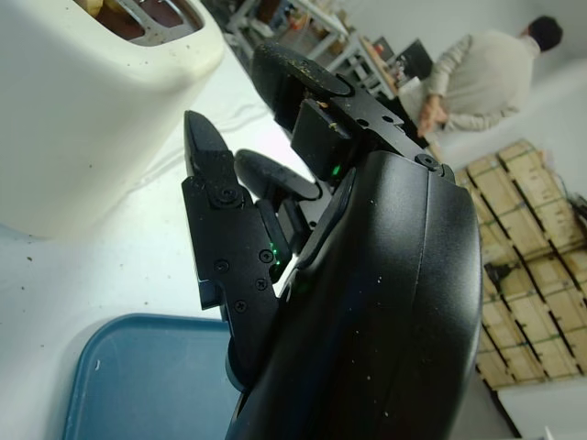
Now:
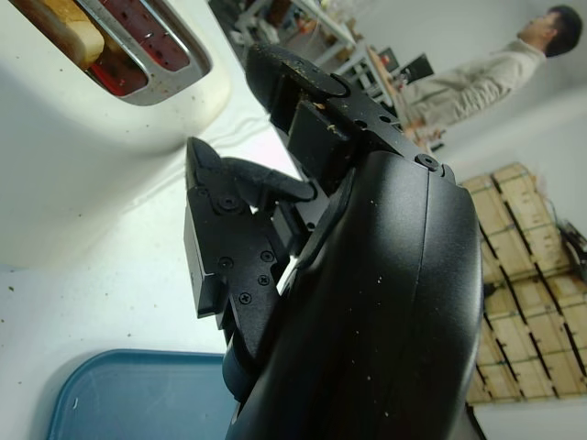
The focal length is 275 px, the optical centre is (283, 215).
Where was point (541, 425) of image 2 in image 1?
[568, 404]
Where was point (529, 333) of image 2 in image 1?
[549, 311]
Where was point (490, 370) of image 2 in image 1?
[511, 352]
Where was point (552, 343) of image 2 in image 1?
[573, 319]
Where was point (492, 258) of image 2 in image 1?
[505, 239]
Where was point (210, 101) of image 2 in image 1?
[204, 53]
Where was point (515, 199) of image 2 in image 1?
[523, 176]
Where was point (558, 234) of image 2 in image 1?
[569, 208]
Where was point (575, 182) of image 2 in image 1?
[583, 155]
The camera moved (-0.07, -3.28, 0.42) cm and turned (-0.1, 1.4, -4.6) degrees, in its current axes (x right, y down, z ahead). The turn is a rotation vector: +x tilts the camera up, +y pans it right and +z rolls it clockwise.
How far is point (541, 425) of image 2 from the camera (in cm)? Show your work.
In image 1: (568, 404)
Lens distortion: too large to triangulate
Depth by eye ≈ 233.4 cm
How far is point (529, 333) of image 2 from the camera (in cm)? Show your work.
In image 1: (549, 311)
Lens distortion: too large to triangulate
Depth by eye ≈ 237.1 cm
